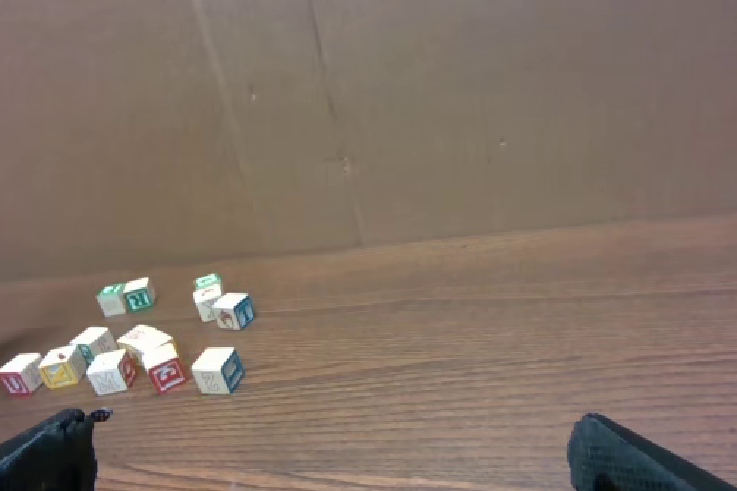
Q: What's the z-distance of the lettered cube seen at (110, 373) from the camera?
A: 45 cm.
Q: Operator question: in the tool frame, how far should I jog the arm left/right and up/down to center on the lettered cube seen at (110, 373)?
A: Left 22 cm; down 21 cm.
